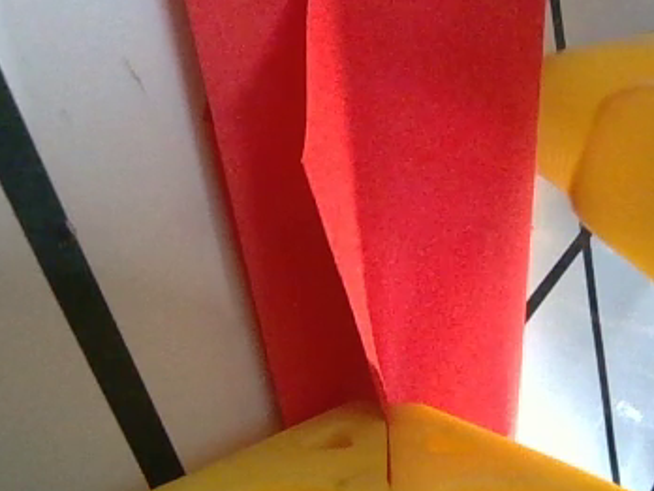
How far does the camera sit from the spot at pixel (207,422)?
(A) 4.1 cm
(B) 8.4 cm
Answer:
B
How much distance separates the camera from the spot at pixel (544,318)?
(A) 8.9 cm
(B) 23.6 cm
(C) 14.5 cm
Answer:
C
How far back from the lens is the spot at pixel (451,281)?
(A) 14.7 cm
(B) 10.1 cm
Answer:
B
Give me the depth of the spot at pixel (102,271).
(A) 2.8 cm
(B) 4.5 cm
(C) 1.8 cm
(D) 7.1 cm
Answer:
D
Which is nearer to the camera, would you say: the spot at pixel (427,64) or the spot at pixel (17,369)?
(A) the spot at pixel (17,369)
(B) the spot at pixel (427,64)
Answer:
A
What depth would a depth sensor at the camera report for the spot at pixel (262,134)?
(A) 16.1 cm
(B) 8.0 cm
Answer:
B
